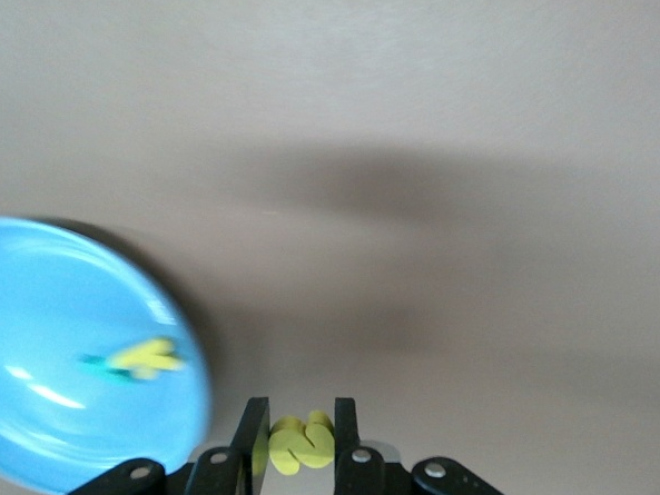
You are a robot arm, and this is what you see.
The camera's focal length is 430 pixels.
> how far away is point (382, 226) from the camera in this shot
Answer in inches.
9.2 in
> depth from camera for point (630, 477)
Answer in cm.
26.9 cm
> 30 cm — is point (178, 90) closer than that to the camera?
Yes
